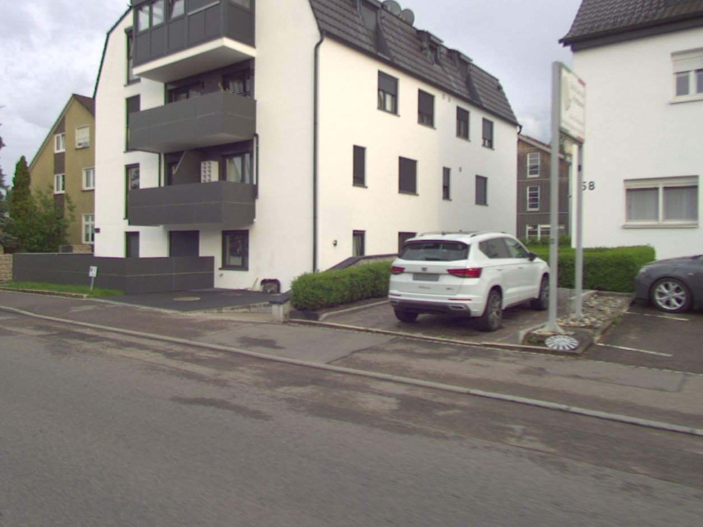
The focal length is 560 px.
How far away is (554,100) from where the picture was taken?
343 inches

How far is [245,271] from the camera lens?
18956 millimetres

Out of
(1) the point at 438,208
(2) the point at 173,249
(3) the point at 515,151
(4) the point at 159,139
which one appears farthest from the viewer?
(3) the point at 515,151

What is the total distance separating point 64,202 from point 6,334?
84.0 ft

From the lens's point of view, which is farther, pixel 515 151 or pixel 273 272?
pixel 515 151

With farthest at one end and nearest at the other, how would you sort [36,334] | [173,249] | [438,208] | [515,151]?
[515,151], [438,208], [173,249], [36,334]

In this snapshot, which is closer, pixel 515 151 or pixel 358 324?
pixel 358 324

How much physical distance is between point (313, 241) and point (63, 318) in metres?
7.55

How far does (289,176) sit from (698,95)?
37.2 feet

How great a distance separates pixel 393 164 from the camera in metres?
20.7

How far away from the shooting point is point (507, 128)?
1195 inches

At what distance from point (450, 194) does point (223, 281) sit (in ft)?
35.7

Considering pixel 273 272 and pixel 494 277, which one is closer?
pixel 494 277

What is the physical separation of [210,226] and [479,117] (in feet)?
47.5

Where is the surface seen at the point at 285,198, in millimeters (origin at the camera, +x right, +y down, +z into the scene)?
(-2136, -2034, 17797)

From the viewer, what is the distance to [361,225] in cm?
1907

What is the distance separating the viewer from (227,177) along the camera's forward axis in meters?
19.9

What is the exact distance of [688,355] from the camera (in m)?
7.75

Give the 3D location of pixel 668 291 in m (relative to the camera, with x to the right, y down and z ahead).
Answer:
(5.48, 0.46, 10.45)

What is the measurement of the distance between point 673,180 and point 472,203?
1096 cm

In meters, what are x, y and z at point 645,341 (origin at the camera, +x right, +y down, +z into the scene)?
(4.15, 1.06, 8.55)

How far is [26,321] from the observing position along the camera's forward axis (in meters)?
12.2

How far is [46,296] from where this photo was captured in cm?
1694
